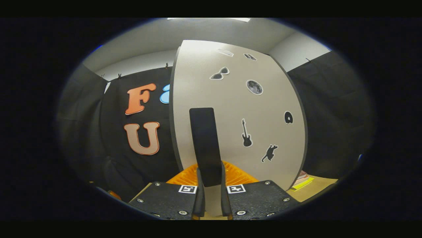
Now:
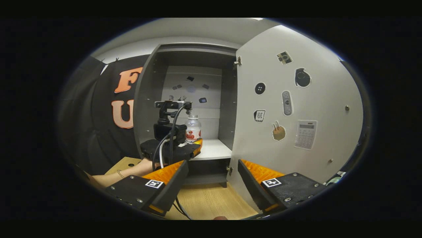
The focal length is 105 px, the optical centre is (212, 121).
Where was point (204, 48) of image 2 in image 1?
hidden
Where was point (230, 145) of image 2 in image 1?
hidden
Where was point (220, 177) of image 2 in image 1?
hidden
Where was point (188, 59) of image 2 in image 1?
hidden
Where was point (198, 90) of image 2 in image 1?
hidden
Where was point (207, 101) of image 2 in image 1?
hidden
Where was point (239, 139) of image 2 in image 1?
hidden
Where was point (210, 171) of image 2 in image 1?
hidden
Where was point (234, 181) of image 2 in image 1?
hidden
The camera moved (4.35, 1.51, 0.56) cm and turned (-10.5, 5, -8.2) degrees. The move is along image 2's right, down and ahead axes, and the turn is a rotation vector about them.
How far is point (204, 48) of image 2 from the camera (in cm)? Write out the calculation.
In image 1: hidden, so can't triangulate
Depth ≈ 43.0 cm
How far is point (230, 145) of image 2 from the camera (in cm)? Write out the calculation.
In image 1: hidden, so can't triangulate
Depth ≈ 48.8 cm
